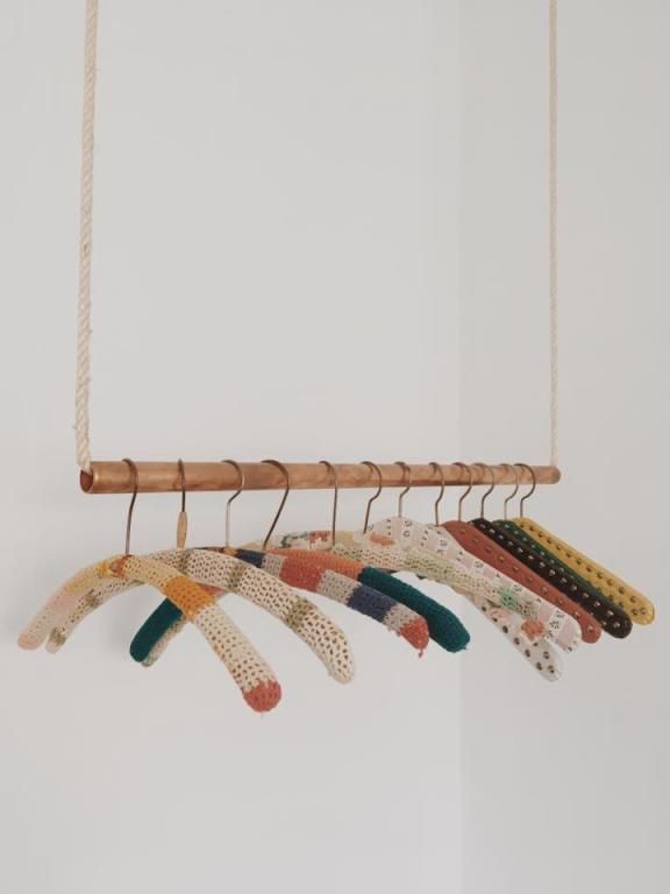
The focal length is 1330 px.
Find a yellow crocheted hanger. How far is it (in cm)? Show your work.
Location: (586, 566)
Opposite edges: (519, 506), (651, 621)
Apparent size = √((651 - 519)² + (621 - 506)²) = 175 px
Actual size ≈ 22.9 cm
Distance = focal length · actual size / apparent size = 1330 · 22.9 / 175 = 174.0 cm
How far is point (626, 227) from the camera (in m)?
2.222
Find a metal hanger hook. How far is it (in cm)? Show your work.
Location: (132, 502)
Opposite edges: (127, 554), (132, 460)
Apparent size = √((132 - 127)² + (554 - 460)²) = 94 px
Actual size ≈ 10.0 cm
Distance = focal length · actual size / apparent size = 1330 · 10.0 / 94 = 141.5 cm
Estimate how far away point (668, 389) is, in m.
2.149
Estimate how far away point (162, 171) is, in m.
1.862
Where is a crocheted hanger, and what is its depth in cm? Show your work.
Location: (218, 587)
Opposite edges: (71, 589), (341, 631)
Apparent size = √((341 - 71)² + (631 - 589)²) = 273 px
Actual size ≈ 27.7 cm
Distance = focal length · actual size / apparent size = 1330 · 27.7 / 273 = 134.9 cm
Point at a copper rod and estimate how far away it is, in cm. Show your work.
Location: (297, 472)
Opposite edges: (80, 479), (558, 475)
Apparent size = √((558 - 80)² + (479 - 475)²) = 478 px
Actual size ≈ 54.7 cm
Distance = focal length · actual size / apparent size = 1330 · 54.7 / 478 = 152.2 cm
